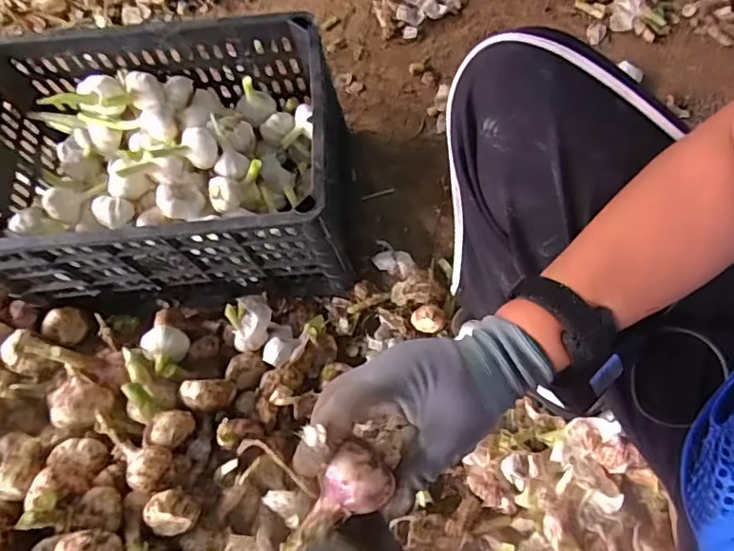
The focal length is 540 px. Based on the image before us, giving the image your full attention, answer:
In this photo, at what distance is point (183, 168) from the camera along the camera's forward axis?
0.763 m

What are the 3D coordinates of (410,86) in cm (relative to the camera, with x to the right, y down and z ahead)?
(8.4, -33.0, 98.1)

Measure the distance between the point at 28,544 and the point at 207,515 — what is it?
0.201 metres

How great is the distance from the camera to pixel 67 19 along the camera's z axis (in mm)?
1140

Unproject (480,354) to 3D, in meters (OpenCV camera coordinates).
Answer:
(0.075, 0.052, 0.341)

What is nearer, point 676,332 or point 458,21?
point 676,332

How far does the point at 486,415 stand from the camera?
323 mm

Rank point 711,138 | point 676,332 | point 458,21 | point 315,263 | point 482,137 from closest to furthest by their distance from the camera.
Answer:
point 711,138
point 676,332
point 482,137
point 315,263
point 458,21

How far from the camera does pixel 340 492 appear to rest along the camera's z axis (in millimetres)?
313

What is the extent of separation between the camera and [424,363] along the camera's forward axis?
33.1 centimetres

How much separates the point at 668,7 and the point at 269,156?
774mm

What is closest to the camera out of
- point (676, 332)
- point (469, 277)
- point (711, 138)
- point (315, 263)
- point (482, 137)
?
point (711, 138)

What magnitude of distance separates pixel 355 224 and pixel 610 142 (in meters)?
0.512

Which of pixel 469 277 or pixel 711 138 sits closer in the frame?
pixel 711 138

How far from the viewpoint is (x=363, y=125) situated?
947 millimetres

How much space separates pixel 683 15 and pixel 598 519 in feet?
2.948

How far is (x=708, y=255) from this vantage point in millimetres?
328

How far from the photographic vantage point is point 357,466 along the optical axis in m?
0.310

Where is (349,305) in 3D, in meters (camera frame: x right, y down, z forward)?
(-0.020, 0.046, 0.810)

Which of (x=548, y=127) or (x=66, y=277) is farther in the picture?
(x=66, y=277)

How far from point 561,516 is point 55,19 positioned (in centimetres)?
122.0

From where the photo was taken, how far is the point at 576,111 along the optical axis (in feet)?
1.264

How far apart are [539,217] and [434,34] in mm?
728
